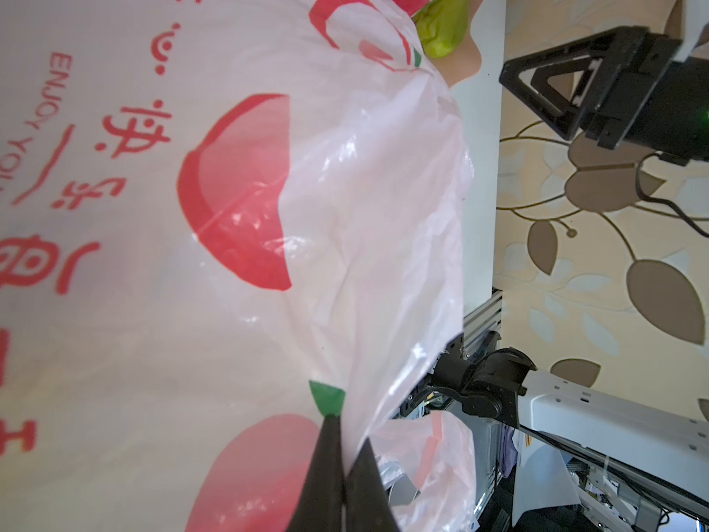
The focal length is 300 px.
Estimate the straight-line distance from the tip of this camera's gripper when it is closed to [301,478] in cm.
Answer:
10.2

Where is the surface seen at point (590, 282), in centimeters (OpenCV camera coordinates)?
(47.2, 3.1, 61.9)

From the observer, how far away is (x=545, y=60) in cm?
24.8

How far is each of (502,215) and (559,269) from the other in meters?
0.160

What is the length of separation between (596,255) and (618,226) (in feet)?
0.196

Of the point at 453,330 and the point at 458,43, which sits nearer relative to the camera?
the point at 453,330

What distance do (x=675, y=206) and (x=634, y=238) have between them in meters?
0.068

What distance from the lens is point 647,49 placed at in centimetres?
21.8

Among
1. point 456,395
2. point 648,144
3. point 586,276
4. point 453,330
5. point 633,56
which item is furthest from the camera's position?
point 586,276

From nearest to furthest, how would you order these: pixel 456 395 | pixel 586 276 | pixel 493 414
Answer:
pixel 493 414 → pixel 456 395 → pixel 586 276

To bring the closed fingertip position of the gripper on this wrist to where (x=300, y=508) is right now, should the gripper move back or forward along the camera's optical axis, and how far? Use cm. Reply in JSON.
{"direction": "back", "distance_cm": 3.1}

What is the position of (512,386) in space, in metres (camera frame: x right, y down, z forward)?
(0.211, 0.151, 0.405)

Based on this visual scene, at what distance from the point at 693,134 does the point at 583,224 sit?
436mm

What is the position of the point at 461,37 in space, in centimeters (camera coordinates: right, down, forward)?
(13.5, -26.9, 38.7)

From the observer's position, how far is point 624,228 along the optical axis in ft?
1.869

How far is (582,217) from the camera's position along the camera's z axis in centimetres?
61.1

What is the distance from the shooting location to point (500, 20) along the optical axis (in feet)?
1.868

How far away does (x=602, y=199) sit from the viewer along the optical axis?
0.585 m

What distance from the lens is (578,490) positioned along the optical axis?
103.6 centimetres

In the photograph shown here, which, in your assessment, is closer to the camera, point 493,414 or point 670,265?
point 493,414

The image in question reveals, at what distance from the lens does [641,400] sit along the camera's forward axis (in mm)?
589

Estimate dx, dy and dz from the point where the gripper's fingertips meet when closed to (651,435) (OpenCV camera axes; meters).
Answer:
(0.311, 0.111, 0.225)

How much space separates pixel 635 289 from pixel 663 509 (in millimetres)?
390

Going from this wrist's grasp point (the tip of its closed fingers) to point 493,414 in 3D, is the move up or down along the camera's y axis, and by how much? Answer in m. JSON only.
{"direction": "down", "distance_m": 0.142}

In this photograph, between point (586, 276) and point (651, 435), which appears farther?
point (586, 276)

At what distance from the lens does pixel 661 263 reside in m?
0.541

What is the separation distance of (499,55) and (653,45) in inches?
17.20
